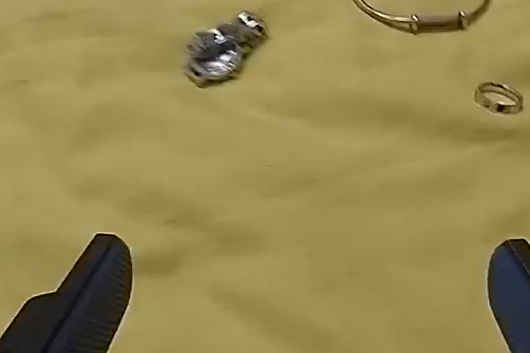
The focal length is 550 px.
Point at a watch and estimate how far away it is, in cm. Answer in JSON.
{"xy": [225, 47], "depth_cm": 23.5}
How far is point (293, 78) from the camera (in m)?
0.226
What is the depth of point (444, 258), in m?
0.181
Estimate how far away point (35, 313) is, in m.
0.081
